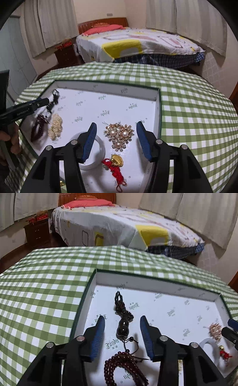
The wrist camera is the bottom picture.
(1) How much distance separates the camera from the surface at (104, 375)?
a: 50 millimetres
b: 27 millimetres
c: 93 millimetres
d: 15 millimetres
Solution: c
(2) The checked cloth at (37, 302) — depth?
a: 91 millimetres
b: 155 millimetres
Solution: b
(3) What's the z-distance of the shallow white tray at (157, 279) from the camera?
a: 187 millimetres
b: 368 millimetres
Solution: a
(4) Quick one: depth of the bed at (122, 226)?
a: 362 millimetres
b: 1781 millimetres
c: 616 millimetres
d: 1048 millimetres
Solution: a
